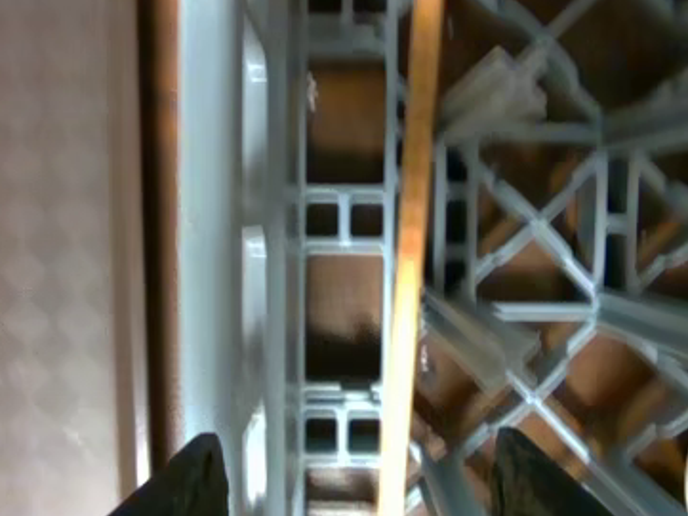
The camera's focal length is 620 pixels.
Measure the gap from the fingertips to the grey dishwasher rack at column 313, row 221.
10.8cm

